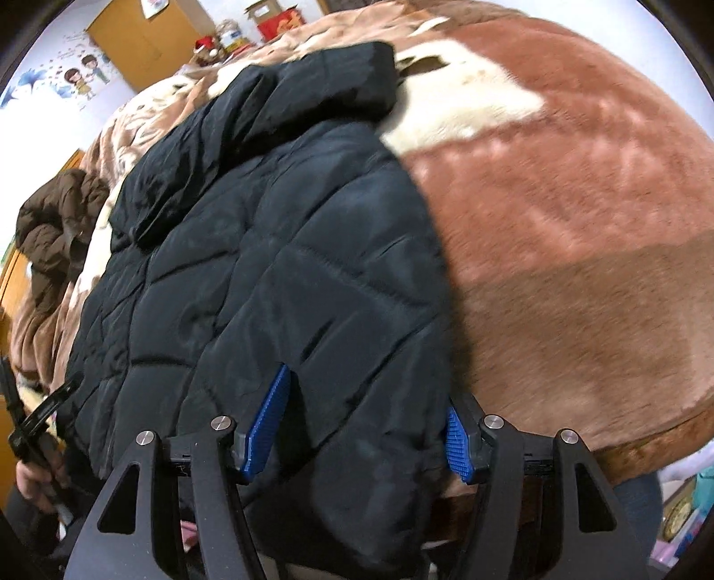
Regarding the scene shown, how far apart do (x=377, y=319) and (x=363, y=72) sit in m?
0.243

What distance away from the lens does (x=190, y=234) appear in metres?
0.208

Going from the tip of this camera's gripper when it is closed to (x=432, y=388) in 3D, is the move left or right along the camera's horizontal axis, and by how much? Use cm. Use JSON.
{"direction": "right", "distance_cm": 2.4}

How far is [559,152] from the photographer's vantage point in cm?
13.3

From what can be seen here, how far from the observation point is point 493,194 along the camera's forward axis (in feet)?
0.473

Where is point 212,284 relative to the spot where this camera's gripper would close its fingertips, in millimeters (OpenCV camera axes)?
(-94, -46, 31)

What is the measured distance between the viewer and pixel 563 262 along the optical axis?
109 millimetres

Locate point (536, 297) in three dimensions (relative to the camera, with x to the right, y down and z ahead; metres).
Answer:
(0.086, -0.001, 0.110)

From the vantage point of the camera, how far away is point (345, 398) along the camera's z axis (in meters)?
0.092

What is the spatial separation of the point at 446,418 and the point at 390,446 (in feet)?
0.072

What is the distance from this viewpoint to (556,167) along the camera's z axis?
0.130 metres

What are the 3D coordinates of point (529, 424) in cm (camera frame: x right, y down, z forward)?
(7.2, 5.2, 8.8)

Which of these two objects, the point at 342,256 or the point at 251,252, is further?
the point at 251,252

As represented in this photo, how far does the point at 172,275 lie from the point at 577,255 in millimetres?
281

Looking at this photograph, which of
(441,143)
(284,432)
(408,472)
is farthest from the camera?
(441,143)

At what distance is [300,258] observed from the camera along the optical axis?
12.2 centimetres

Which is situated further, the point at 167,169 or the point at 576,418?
the point at 167,169

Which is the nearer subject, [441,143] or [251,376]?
[251,376]

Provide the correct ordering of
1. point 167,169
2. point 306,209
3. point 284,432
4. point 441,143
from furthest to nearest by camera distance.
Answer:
point 167,169 → point 441,143 → point 306,209 → point 284,432

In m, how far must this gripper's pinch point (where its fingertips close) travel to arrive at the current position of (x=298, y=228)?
0.078

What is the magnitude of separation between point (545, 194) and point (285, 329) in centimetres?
16.4

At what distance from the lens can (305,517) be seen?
0.249ft

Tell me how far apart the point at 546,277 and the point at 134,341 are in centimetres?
30.6

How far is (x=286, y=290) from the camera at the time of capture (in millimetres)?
120

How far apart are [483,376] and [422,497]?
0.193 ft

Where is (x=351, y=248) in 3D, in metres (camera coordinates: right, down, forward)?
(-0.002, -0.021, 0.111)

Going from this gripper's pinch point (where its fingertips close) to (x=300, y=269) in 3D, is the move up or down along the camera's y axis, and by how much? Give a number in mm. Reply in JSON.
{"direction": "up", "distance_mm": 50}
